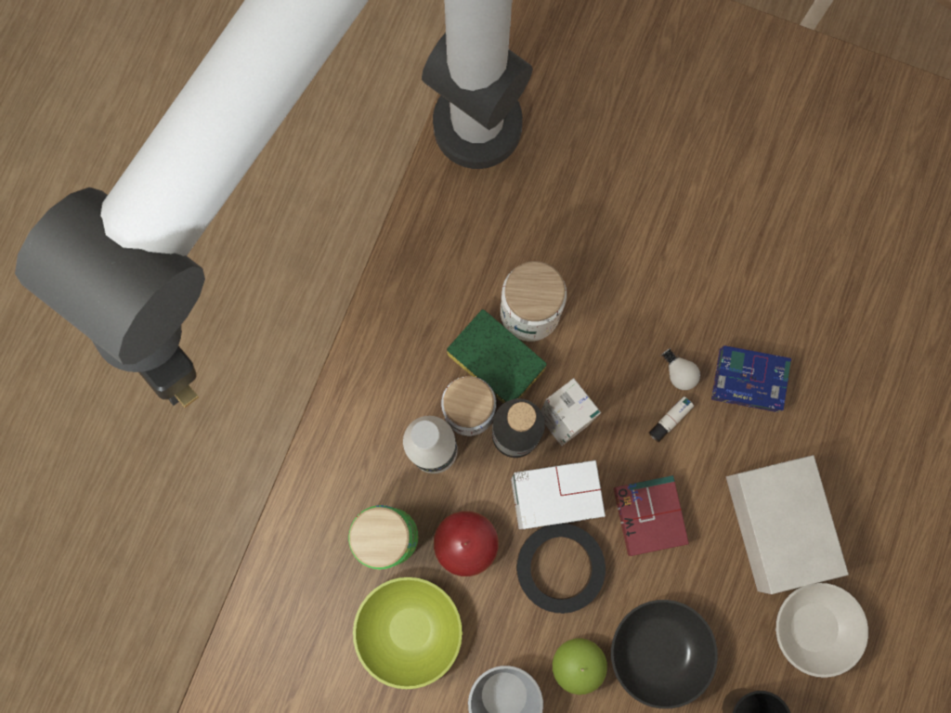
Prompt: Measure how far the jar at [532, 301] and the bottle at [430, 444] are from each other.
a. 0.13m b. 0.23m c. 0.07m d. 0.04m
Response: b. 0.23m

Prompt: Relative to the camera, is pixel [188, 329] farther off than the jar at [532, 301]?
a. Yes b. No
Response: a. Yes

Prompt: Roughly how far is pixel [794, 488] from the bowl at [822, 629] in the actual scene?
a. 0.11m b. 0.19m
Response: b. 0.19m

